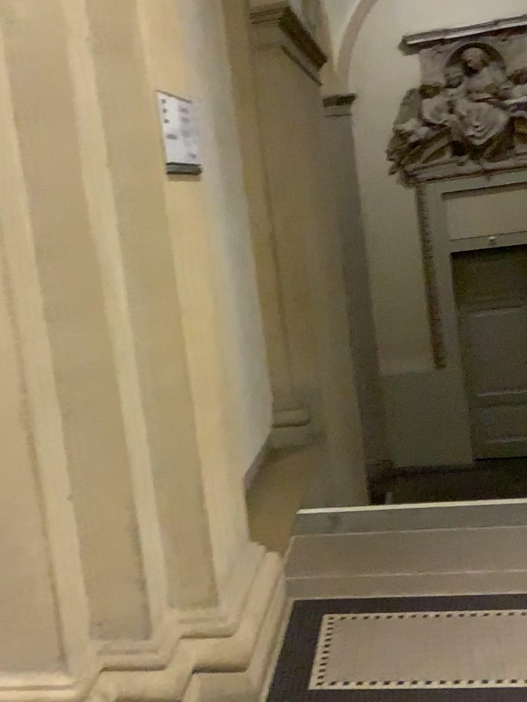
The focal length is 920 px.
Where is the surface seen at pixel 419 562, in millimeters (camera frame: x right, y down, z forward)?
(597, 809, 3628)

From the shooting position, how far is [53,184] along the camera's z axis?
2.49 metres

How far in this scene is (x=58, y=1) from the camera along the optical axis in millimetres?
2424

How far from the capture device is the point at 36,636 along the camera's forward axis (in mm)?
2511

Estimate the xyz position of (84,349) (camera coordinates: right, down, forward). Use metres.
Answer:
(-0.50, 0.00, 2.55)

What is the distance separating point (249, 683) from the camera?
2870mm

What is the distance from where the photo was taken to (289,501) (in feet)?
15.5

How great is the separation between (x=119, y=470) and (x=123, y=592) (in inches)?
14.5

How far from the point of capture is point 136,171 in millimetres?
2686

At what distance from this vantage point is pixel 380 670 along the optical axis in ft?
9.40

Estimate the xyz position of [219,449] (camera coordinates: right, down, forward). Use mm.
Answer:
(-149, 329, 3127)

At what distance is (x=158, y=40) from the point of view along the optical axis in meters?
2.86

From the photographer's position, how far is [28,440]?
2.43 meters
